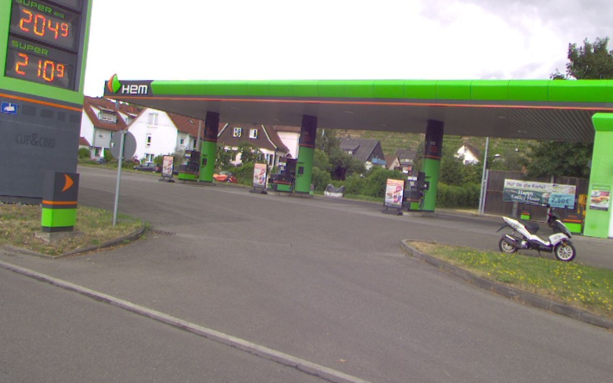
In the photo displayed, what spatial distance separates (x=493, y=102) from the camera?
20.3m

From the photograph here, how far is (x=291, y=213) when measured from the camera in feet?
60.4

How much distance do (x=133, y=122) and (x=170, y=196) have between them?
6236cm

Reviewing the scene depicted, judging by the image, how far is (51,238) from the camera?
9096mm

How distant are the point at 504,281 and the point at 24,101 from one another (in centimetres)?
1023

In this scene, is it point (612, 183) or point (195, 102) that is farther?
point (195, 102)

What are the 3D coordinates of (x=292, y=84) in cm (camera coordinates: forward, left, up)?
(2531, 62, 484)

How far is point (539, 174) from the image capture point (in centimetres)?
3885

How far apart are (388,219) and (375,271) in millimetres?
9848

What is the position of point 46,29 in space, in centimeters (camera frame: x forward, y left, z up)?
(1207, 569, 343)

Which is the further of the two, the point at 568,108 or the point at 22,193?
the point at 568,108

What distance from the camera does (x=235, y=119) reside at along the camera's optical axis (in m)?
36.3

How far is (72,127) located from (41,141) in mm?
780

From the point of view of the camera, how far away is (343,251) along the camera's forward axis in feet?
37.8

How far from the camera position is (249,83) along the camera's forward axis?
26.9 meters

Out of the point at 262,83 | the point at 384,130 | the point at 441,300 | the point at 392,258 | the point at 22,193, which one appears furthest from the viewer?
the point at 384,130

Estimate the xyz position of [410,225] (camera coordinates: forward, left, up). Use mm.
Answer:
(17984, -3515, -1113)

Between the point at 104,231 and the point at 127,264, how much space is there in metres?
2.30

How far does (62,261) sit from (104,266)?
2.09ft

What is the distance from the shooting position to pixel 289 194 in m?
28.6

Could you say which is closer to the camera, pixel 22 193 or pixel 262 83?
pixel 22 193

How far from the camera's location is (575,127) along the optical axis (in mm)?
22710

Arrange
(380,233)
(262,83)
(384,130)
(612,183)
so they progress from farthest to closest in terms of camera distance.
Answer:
(384,130)
(262,83)
(612,183)
(380,233)
